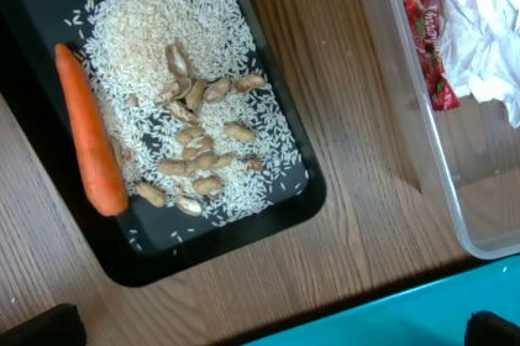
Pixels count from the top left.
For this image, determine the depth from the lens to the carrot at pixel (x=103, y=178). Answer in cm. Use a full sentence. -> Along the camera's viewing axis, the carrot at pixel (x=103, y=178) is 30.9cm out.
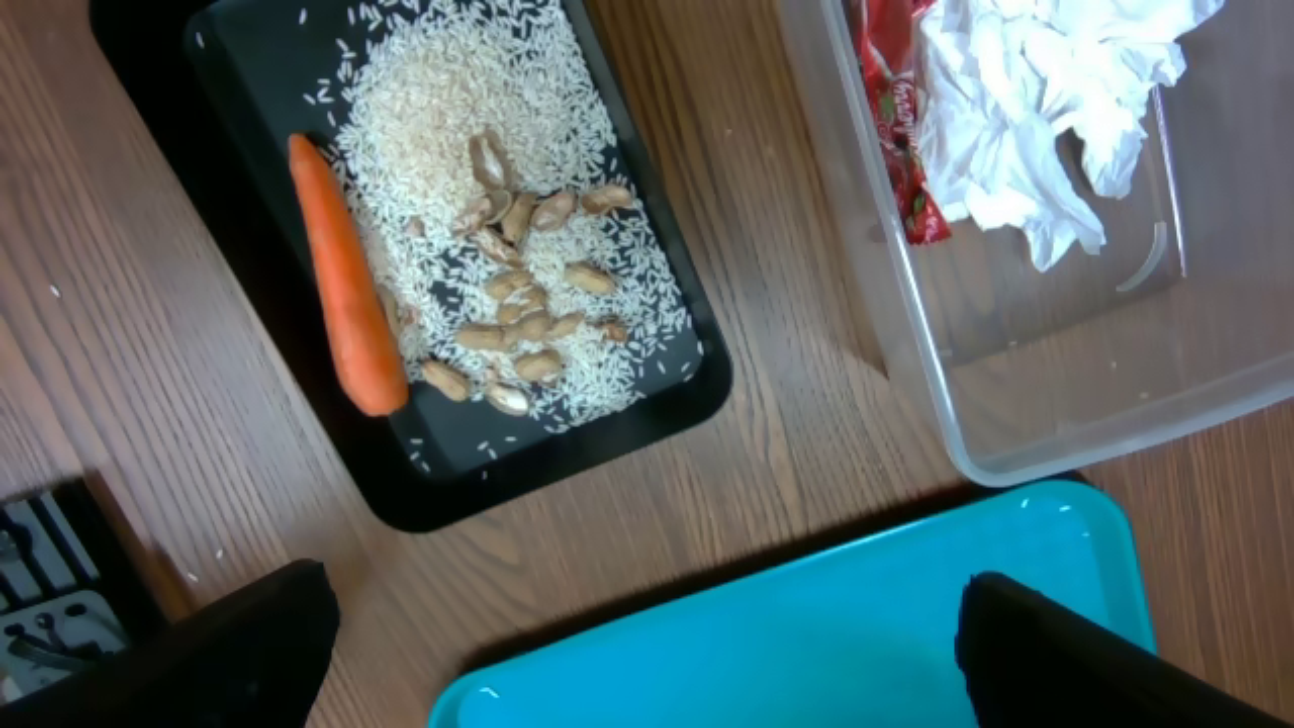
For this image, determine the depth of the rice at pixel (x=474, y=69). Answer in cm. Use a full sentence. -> Along the camera's viewing axis, the rice at pixel (x=474, y=69) is 29.7cm out.
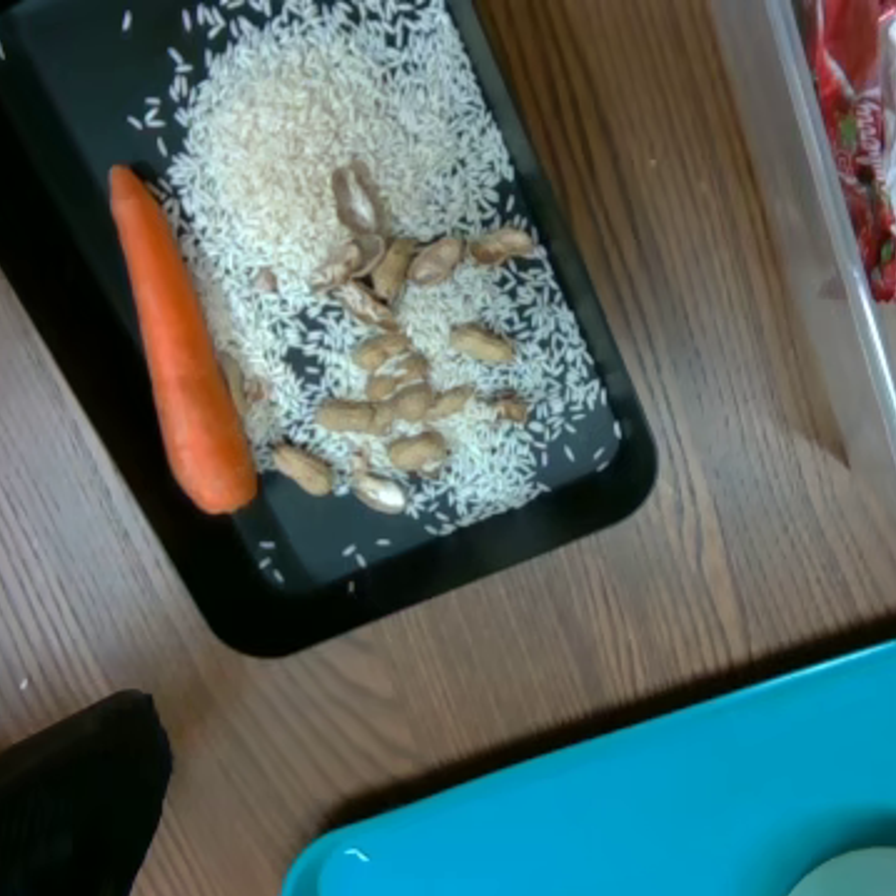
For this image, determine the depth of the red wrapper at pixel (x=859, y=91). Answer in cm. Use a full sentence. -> Along the camera's viewing axis, the red wrapper at pixel (x=859, y=91) is 27.2cm out.
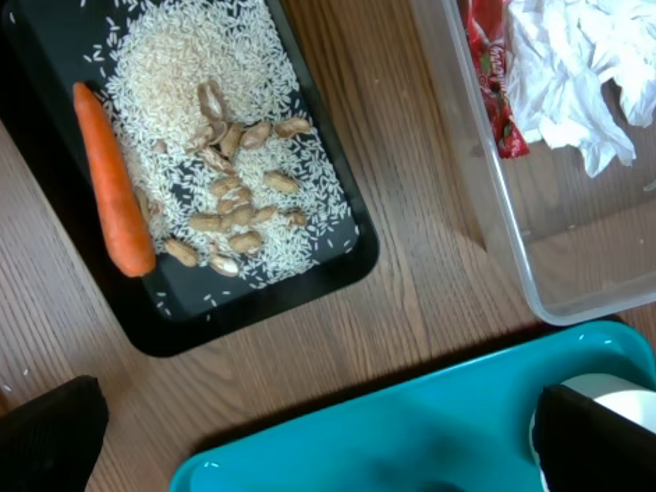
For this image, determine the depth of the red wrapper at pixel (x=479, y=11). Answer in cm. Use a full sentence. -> Along the camera's viewing axis, the red wrapper at pixel (x=479, y=11) is 27.2cm out.
